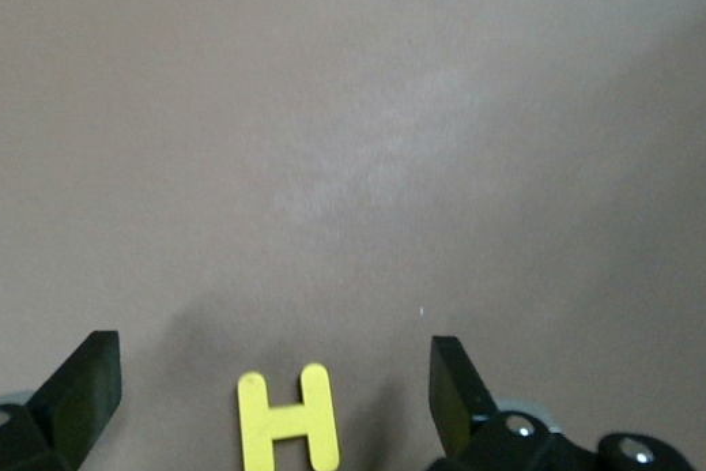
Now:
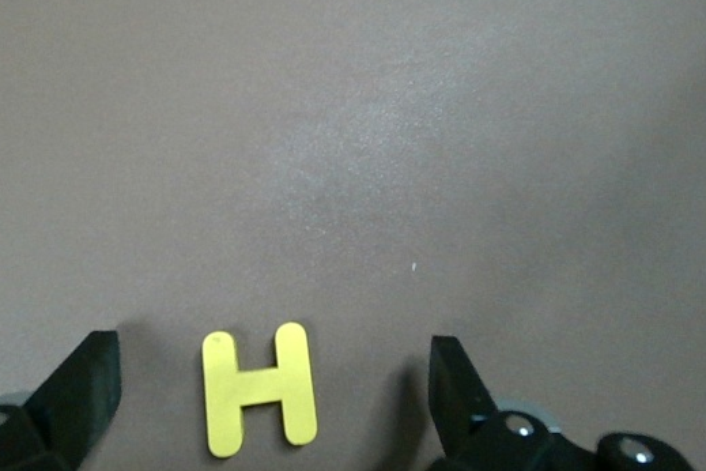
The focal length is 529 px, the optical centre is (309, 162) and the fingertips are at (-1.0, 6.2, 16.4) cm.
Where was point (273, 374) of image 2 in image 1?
[300, 410]
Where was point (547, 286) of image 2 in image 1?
[549, 301]
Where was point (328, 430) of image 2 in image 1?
[349, 461]
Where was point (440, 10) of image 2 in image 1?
[441, 75]
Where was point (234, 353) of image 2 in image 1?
[265, 391]
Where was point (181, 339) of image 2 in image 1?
[216, 376]
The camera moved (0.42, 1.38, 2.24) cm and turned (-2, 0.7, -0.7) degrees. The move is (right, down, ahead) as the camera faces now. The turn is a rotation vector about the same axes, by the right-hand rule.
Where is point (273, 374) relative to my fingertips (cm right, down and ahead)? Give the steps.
Same point in image 1: (300, 410)
Lens distortion: small
With the camera's turn undone = (300, 410) rotated by (2, -0.7, 0.7) degrees = (291, 388)
Parallax in x = 291 - 273 = 18 px
Pixels from centre = 291 - 309 = -18 px
Depth = (focal length · move right - pixels from centre · move ahead) / parallax = (529 · 0.42 - (-18) · 2.24) / 18 = (222.18 - (-40.32)) / 18 = 262.5 / 18 = 14.6 cm
Right of the camera = (x - centre x) · depth / focal length = (273 - 309) · 14.6 / 529 = -1.0 cm
Down from the camera = (y - centre y) · depth / focal length = (374 - 162) · 14.6 / 529 = 5.9 cm
Offset = (right, down, depth) - fingertips = (-1.0, 5.9, 14.6) - (-1.0, 6.2, 16.4) = (0.0, -0.3, -1.8) cm
Would the fingertips close on that exact spot? yes
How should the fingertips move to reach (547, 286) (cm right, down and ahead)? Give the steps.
Same point in image 1: (549, 301)
Lens distortion: small
With the camera's turn undone = (549, 301) rotated by (2, -0.7, 0.7) degrees = (538, 284)
Parallax in x = 538 - 547 = -9 px, too small to triangulate
Estimated depth ≈ 16.9 cm
Right of the camera = (x - centre x) · depth / focal length = (547 - 309) · 16.9 / 529 = 7.6 cm
Down from the camera = (y - centre y) · depth / focal length = (286 - 162) · 16.9 / 529 = 4.0 cm
Offset = (right, down, depth) - fingertips = (7.6, 4.0, 16.9) - (-1.0, 6.2, 16.4) = (8.6, -2.2, 0.5) cm
Would the fingertips close on that exact spot? no
